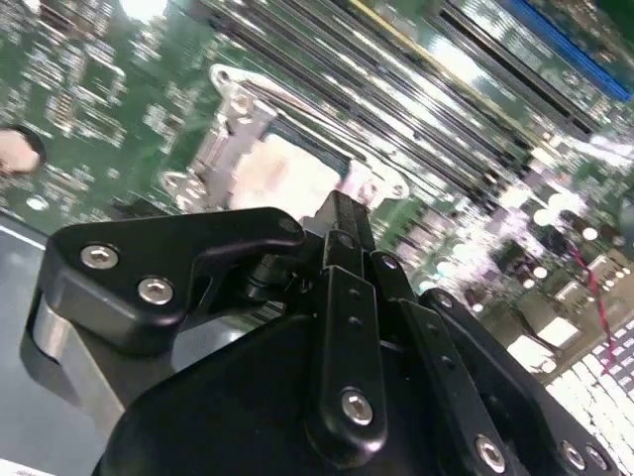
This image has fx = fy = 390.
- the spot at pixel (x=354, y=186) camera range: 18.4 centimetres
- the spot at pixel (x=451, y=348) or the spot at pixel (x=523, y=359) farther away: The spot at pixel (x=523, y=359)
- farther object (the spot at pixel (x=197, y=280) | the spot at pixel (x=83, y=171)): The spot at pixel (x=83, y=171)
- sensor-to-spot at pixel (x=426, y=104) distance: 17.2 centimetres
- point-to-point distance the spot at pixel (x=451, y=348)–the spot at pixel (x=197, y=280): 6.0 centimetres
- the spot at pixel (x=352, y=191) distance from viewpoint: 18.5 centimetres
